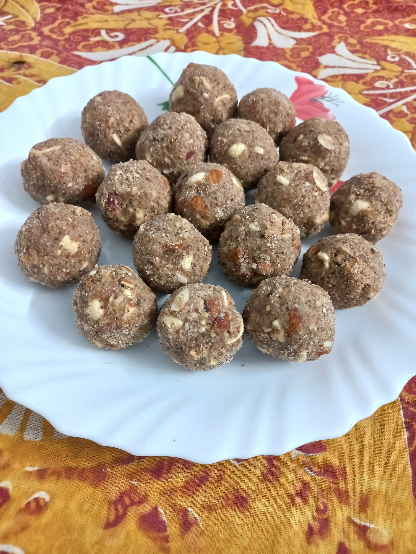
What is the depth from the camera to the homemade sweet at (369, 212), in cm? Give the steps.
Edges: (329, 206), (401, 206)
Actual size across the view ≈ 4.0 cm
Size in the image = 401 − 329 = 72 px
Focal length ≈ 400 px
Distance = focal length × actual size / size in the image = 400 × 4.0 / 72 = 22.2 cm
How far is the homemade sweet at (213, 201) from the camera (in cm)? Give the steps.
Edges: (181, 174), (232, 215)
Actual size across the view ≈ 3.4 cm
Size in the image = √((232 − 181)² + (215 − 174)²) = 65 px
Distance = focal length × actual size / size in the image = 400 × 3.4 / 65 = 20.9 cm
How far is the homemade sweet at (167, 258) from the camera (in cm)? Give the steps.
Edges: (171, 212), (171, 292)
Actual size across the view ≈ 4.0 cm
Size in the image = 292 − 212 = 80 px
Distance = focal length × actual size / size in the image = 400 × 4.0 / 80 = 20.0 cm
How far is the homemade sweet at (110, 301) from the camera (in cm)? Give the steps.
Edges: (115, 264), (115, 349)
Actual size across the view ≈ 3.7 cm
Size in the image = 349 − 264 = 85 px
Distance = focal length × actual size / size in the image = 400 × 3.7 / 85 = 17.4 cm
